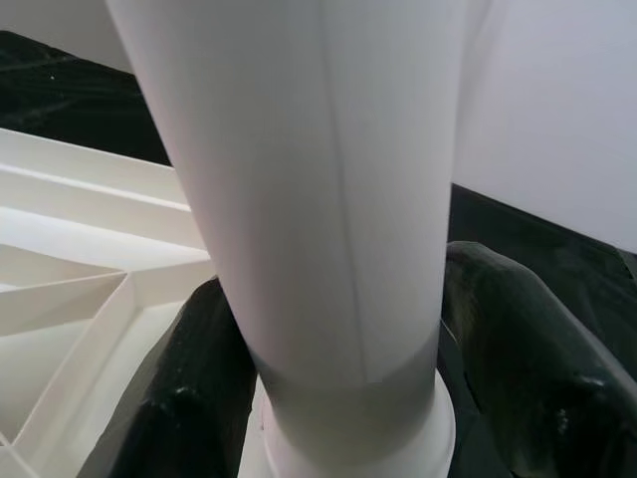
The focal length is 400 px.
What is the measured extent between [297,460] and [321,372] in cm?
3.0

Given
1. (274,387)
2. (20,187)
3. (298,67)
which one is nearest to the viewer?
(298,67)

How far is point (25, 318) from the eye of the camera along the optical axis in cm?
23.4

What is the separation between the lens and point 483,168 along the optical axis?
0.404 metres

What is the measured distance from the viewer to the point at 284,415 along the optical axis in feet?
0.248

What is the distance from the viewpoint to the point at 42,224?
29.7 centimetres

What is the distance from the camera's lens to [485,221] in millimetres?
418

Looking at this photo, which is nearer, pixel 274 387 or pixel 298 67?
pixel 298 67

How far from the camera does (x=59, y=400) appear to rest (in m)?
0.205

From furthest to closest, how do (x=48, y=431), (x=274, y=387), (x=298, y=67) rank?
(x=48, y=431)
(x=274, y=387)
(x=298, y=67)

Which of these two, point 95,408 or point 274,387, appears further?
point 95,408

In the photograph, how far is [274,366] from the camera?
6.7 centimetres

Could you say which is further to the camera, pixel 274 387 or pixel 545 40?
pixel 545 40

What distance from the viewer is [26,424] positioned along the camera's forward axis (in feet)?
0.626

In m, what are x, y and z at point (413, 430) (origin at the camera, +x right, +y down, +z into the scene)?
(0.018, 0.038, 0.077)

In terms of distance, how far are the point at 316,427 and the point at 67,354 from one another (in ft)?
0.686

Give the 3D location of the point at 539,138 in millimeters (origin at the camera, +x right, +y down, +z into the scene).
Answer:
(206, -88, 376)

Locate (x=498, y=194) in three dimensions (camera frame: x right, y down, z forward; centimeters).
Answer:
(18.0, -3.9, 40.7)

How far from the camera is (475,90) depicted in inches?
15.02

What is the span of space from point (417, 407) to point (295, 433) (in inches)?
0.94

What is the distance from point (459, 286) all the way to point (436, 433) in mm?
33

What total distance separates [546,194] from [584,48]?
0.421 ft

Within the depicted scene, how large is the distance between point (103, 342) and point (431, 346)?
0.227 m
